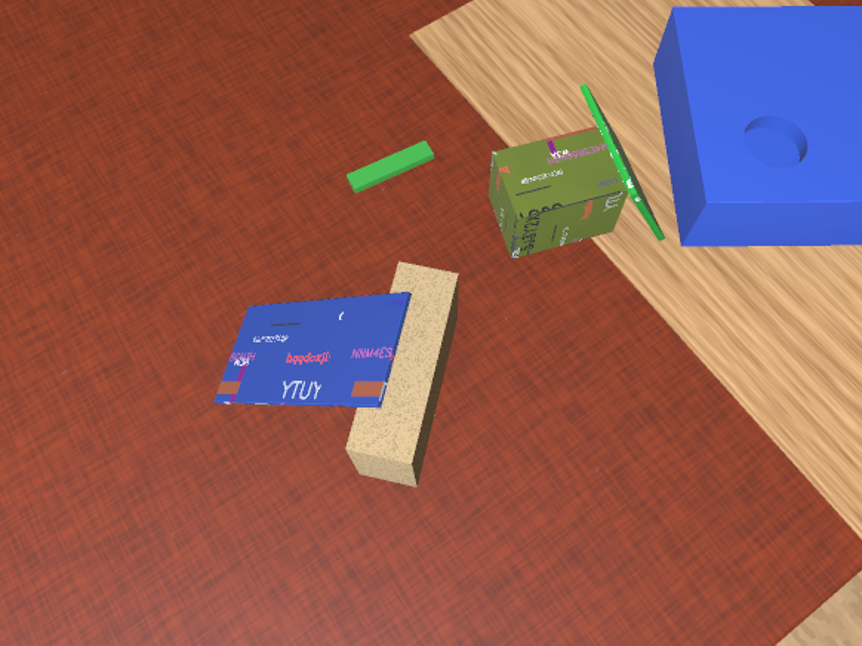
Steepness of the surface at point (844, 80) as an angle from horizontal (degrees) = 0
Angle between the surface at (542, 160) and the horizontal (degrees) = 0
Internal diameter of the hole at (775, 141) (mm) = 42
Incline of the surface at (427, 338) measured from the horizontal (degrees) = 0
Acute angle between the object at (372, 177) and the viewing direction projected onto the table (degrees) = 66
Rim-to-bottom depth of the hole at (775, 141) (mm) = 13
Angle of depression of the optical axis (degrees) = 68
